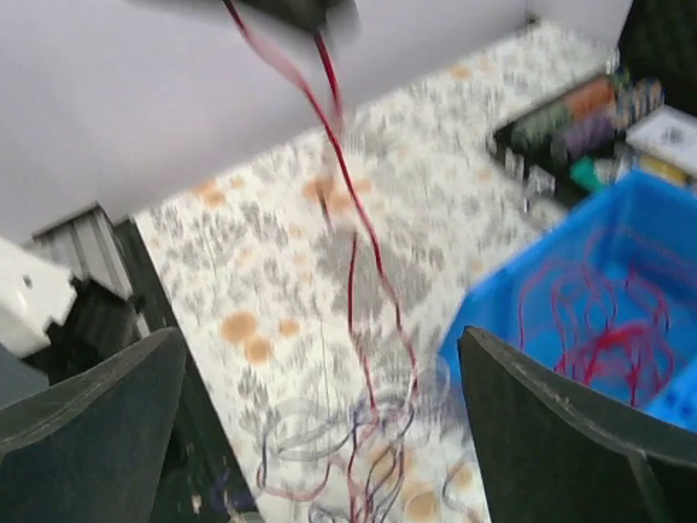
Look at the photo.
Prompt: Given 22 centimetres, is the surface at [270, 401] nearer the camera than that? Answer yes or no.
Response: No

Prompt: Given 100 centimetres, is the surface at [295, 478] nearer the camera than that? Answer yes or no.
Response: Yes

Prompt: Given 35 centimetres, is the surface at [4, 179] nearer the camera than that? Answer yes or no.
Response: No

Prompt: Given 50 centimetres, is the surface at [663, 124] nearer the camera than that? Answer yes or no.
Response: No

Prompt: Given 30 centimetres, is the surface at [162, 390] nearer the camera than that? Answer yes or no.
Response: Yes

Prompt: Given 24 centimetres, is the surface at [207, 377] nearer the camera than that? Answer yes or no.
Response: No

